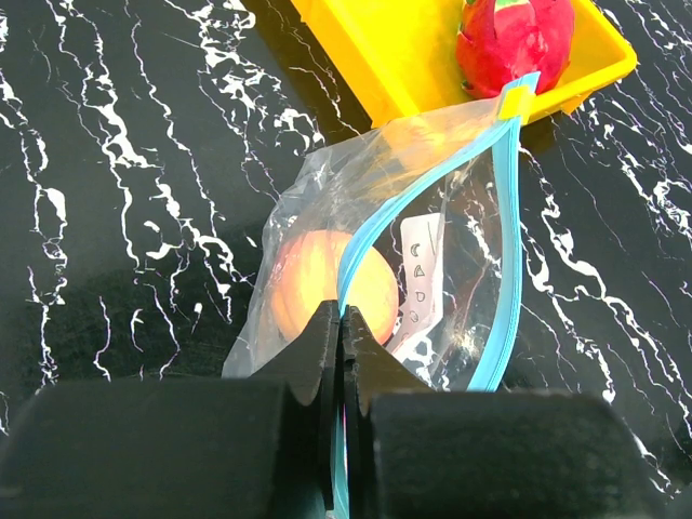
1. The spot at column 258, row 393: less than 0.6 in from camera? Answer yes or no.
no
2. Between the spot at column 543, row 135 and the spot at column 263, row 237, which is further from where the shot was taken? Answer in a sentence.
Ranking the spot at column 263, row 237 and the spot at column 543, row 135 by depth, the farther comes out as the spot at column 543, row 135.
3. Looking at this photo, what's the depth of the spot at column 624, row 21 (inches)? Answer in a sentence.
The distance between the camera and the spot at column 624, row 21 comes out to 19.5 in.
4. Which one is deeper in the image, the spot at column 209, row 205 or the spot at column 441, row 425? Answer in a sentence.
Comparing how far the spot at column 441, row 425 and the spot at column 209, row 205 are from the camera, the farther is the spot at column 209, row 205.
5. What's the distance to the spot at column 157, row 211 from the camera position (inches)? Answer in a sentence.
The distance from the camera to the spot at column 157, row 211 is 11.7 in.
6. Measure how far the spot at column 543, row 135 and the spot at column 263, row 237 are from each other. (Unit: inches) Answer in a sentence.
The 3D distance between the spot at column 543, row 135 and the spot at column 263, row 237 comes to 11.3 in.
